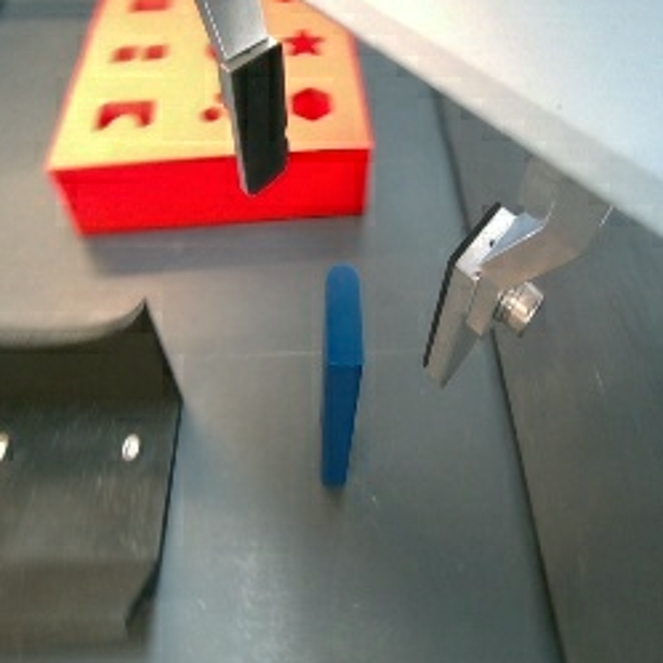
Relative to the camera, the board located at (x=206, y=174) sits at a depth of 0.30 meters.
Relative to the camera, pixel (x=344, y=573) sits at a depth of 0.22 meters.
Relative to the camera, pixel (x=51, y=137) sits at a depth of 0.37 meters.
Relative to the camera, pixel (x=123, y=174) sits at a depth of 0.29 meters.
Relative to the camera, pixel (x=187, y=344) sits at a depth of 0.28 meters.
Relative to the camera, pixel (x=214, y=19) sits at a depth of 0.12 meters.
